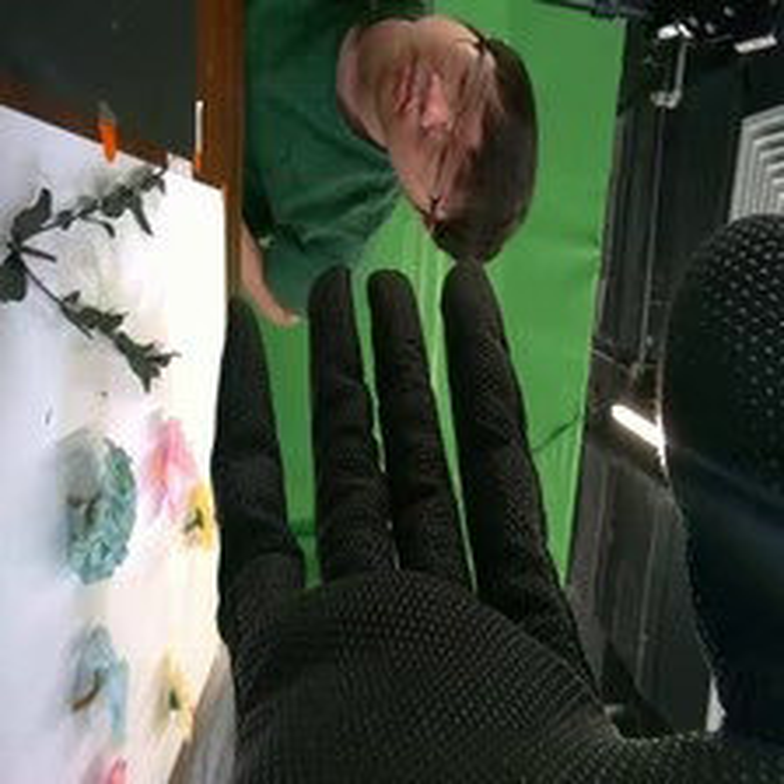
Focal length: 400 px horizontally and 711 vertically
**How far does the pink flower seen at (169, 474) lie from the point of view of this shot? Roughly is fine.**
Estimated at 0.30 metres.

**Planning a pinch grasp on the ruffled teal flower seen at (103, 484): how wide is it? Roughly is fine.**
The ruffled teal flower seen at (103, 484): about 0.04 metres.

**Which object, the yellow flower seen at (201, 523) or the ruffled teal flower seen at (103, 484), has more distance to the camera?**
The yellow flower is deeper.

